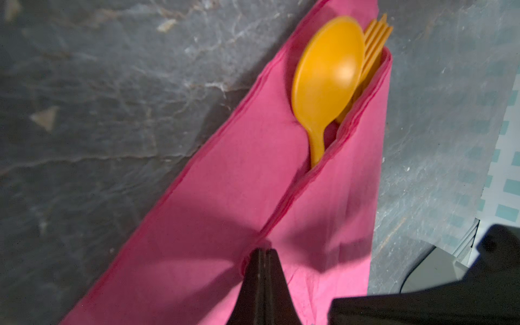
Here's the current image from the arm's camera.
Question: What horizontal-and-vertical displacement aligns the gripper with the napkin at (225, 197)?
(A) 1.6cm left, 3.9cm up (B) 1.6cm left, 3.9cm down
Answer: A

